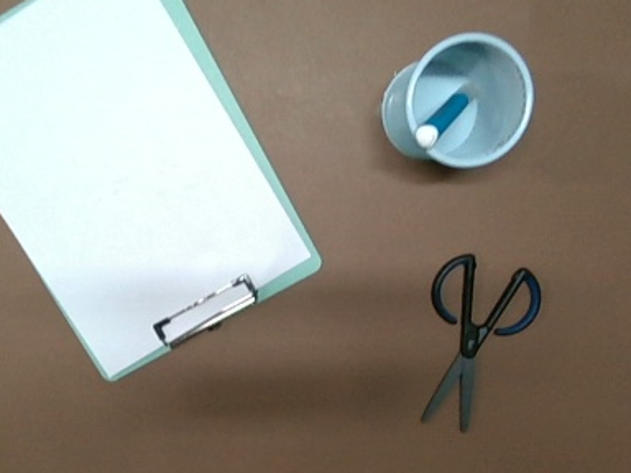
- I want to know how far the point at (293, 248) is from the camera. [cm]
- About 55.5 cm from the camera.
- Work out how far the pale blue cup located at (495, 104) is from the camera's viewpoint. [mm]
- Close to 510 mm.
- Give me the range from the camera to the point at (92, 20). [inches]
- I'd say 20.6 in.
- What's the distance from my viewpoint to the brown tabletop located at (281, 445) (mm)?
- That's 573 mm.
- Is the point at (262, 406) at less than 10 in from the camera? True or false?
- False
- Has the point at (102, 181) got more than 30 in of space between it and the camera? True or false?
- False
